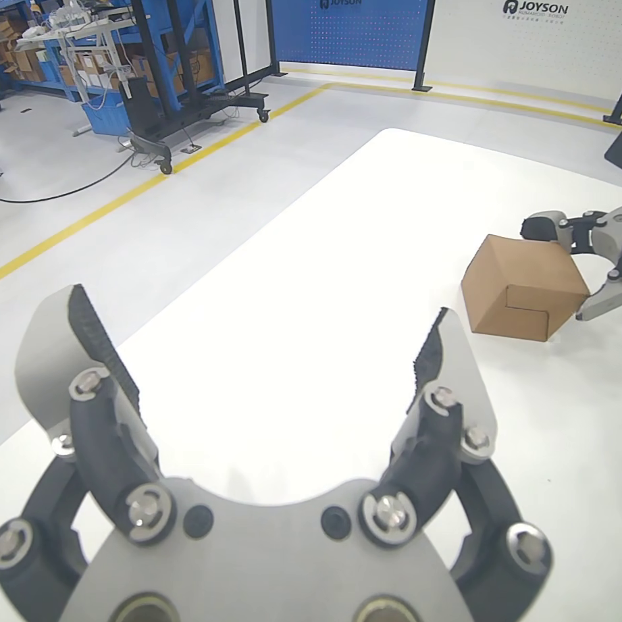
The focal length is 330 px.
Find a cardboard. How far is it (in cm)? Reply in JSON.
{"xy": [520, 288], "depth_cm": 30.3}
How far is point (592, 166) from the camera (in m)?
1.70
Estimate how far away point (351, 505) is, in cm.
6.2
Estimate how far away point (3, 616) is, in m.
0.20
